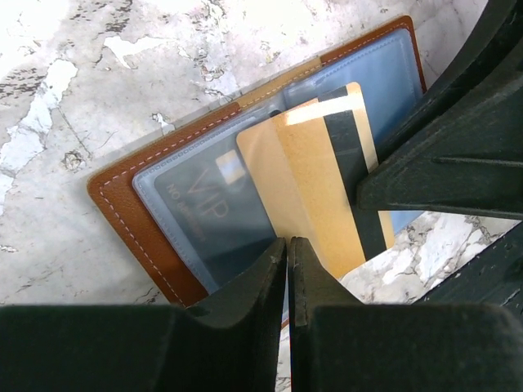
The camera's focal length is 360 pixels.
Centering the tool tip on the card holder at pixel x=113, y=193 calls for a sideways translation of 0.054 metres left.
